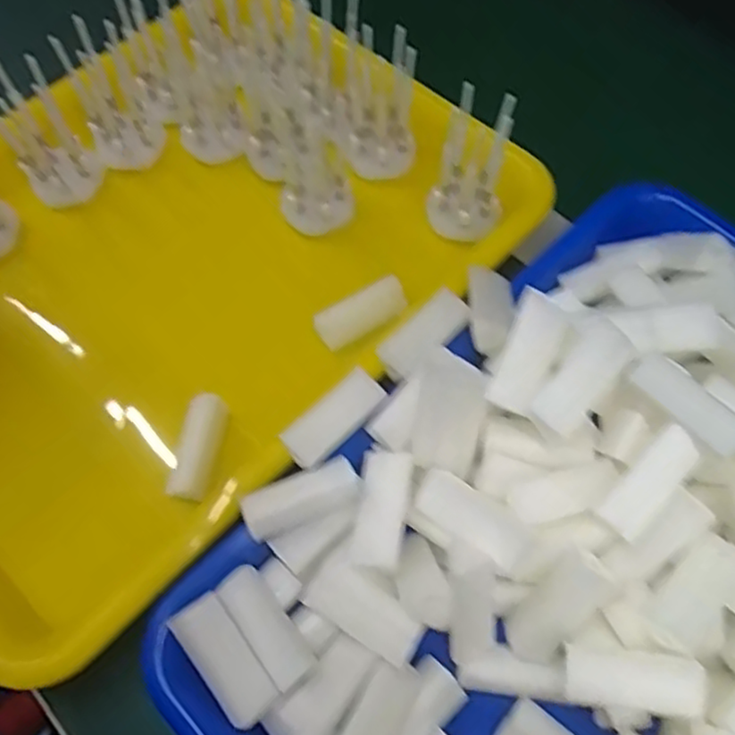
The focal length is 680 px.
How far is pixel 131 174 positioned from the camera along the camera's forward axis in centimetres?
37.3

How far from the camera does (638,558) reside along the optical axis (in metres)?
0.26

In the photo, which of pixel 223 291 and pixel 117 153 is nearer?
pixel 117 153

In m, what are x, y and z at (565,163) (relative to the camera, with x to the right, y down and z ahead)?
(0.150, -0.154, 0.510)

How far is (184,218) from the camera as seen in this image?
391mm

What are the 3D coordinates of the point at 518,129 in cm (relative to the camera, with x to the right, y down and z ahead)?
(11.4, -17.9, 50.9)

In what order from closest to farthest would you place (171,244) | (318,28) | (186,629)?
1. (186,629)
2. (318,28)
3. (171,244)

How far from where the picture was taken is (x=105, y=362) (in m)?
0.40

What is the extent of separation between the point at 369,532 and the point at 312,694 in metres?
0.06

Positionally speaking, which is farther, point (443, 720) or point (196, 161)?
point (196, 161)

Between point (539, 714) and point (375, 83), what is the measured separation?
299 millimetres

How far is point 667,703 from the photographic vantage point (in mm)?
234

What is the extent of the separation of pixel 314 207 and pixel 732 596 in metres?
0.26

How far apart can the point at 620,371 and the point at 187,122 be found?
26.1 cm

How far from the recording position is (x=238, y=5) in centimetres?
37.8

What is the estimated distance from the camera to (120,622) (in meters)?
0.26

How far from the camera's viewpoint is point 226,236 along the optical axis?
1.323 feet

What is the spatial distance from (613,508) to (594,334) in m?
0.07

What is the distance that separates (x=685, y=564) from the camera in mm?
256

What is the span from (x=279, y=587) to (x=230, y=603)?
0.03 meters

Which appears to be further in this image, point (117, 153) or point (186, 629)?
point (117, 153)

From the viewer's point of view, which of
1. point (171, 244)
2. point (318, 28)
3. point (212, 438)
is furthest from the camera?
point (171, 244)

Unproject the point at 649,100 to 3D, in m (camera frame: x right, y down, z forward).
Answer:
(0.208, -0.196, 0.498)
